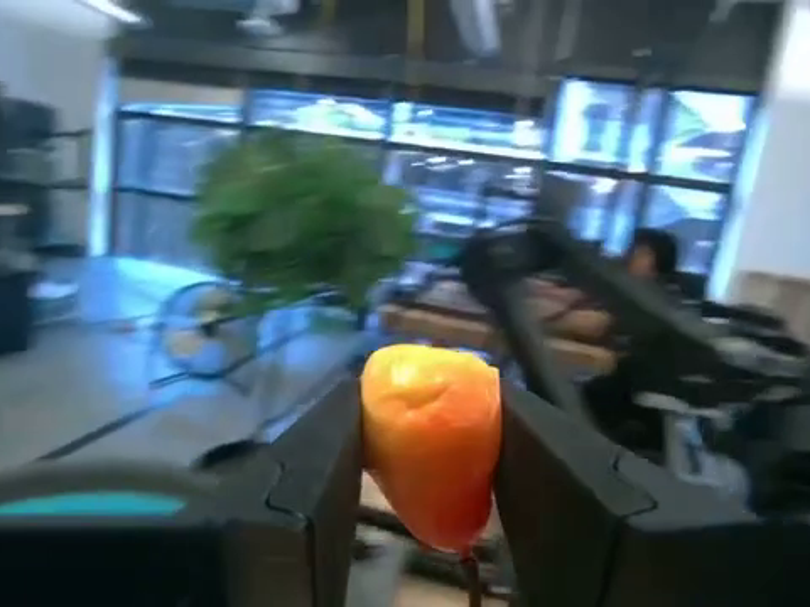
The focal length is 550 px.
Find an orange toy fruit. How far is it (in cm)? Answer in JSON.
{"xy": [432, 390], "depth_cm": 9.4}
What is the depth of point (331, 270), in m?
0.433
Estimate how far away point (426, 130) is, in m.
4.152
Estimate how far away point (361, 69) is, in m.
4.229
